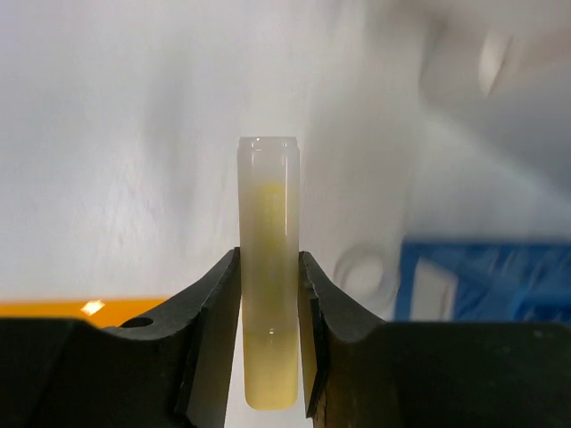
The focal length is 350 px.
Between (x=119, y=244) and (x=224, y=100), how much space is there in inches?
5.44

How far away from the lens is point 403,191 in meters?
0.293

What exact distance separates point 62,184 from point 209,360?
24.3cm

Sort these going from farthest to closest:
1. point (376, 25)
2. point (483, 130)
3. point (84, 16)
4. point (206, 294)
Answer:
point (483, 130) > point (376, 25) > point (84, 16) > point (206, 294)

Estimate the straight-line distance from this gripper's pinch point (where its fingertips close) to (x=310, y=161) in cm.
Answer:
14.7

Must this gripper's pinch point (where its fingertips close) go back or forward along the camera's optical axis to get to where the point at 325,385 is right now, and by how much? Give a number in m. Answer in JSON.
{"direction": "back", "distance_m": 0.091}

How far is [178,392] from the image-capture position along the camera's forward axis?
62 mm

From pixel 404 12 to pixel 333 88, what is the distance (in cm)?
8.2

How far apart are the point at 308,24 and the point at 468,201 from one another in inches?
7.82

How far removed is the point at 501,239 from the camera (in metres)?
0.312

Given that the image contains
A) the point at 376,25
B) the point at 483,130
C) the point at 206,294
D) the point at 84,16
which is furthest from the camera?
the point at 483,130

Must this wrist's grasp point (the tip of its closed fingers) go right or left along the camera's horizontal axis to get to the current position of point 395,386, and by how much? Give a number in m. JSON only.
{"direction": "right", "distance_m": 0.016}

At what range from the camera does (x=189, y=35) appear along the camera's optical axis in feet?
0.835

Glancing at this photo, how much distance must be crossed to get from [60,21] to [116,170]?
108mm

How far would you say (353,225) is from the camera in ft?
0.959

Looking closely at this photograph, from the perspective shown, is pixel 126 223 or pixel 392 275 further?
pixel 392 275

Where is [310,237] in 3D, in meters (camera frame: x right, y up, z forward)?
(0.020, -0.015, 0.289)

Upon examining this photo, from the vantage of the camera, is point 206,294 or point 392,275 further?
point 392,275

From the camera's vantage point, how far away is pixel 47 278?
26.7 centimetres

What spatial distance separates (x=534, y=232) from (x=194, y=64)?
326mm

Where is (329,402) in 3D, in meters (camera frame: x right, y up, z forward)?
(0.008, -0.034, 0.065)

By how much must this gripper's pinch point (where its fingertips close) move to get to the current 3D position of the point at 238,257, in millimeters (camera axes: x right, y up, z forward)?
(-12, 2, -15)

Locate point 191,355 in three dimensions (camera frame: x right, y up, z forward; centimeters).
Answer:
(-1.7, -2.5, 6.4)

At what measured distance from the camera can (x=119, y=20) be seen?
24.7 cm

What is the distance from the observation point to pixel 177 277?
28.0 cm

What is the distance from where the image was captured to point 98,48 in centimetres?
24.8

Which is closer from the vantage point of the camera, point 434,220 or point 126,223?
point 126,223
